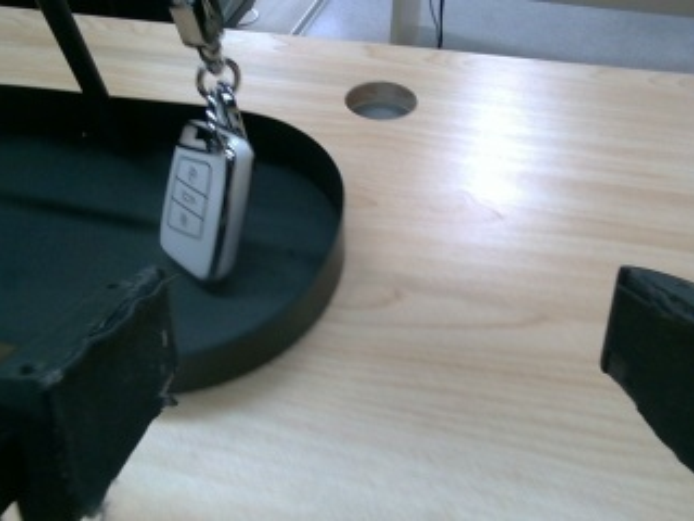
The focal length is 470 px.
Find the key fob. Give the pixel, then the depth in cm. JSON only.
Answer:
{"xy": [204, 213], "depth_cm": 19.8}

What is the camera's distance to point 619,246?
235mm

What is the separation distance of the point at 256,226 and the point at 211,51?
0.09m

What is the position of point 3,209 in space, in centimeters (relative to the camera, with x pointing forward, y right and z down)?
(25.2, -18.4, -2.7)

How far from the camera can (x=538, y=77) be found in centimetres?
34.7

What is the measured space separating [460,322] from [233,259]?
10.4cm

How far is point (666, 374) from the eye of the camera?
7.5 centimetres

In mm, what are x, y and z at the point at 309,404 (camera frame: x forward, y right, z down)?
(182, -15, 56)

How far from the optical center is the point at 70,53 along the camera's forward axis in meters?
0.23

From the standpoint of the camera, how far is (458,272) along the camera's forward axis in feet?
0.74

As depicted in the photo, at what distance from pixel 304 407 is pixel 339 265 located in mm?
66

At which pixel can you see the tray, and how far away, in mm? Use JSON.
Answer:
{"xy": [324, 278], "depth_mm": 197}

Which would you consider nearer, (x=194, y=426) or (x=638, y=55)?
(x=194, y=426)

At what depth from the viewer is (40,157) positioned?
28.0cm

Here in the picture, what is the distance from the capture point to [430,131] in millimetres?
300

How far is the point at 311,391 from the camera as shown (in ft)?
0.61

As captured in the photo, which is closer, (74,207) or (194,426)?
(194,426)

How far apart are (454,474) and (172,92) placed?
30.6 cm
